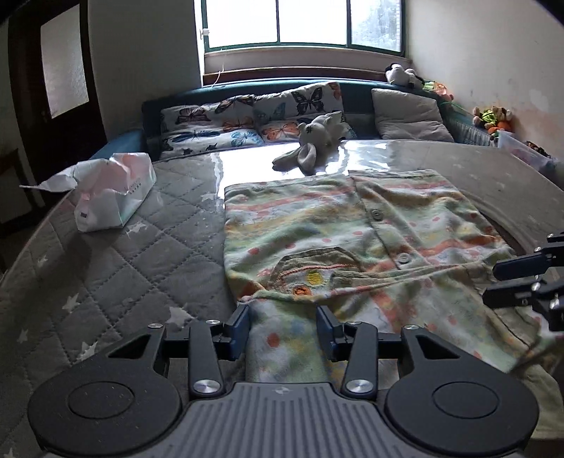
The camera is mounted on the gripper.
The distance from the camera to the point at (80,376) comes out to 0.051 metres.
The distance from the camera to the point at (336,173) comes out to 0.368 metres.
The distance from the camera to the point at (402,44) comes out to 2.015 metres.
